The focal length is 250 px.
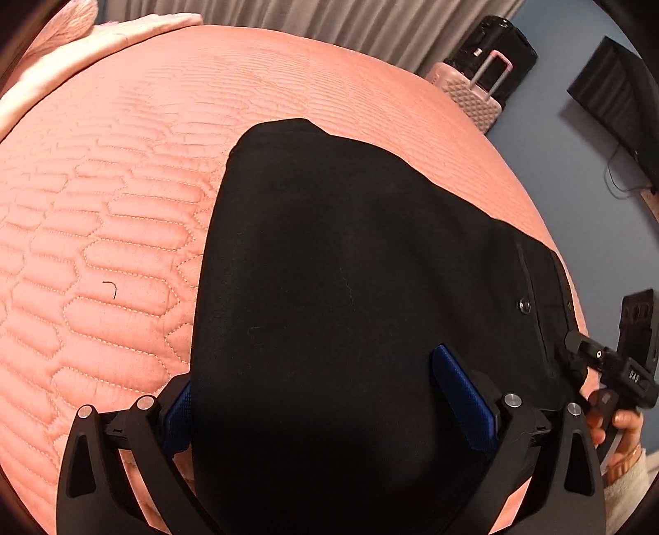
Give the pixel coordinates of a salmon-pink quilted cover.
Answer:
(103, 206)

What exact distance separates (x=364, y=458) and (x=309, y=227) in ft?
0.385

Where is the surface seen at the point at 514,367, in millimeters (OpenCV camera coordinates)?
(133, 66, 141)

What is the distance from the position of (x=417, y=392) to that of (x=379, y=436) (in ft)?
0.098

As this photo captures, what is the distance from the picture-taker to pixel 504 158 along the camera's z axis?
1076mm

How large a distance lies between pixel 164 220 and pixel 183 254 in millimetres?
29

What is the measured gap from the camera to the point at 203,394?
80 mm

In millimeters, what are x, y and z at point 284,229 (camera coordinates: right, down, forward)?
(-25, -25, 130)

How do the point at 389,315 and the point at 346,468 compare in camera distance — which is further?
the point at 389,315

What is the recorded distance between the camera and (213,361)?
89 mm

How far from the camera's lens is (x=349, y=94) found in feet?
1.165

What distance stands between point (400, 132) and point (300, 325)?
13.78 inches

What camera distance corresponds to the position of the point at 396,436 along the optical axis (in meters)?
0.098

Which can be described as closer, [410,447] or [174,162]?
[410,447]

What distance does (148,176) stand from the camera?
136 millimetres

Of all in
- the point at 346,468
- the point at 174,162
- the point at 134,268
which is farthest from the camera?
the point at 174,162

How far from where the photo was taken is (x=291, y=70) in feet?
1.145

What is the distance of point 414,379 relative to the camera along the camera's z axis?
115mm
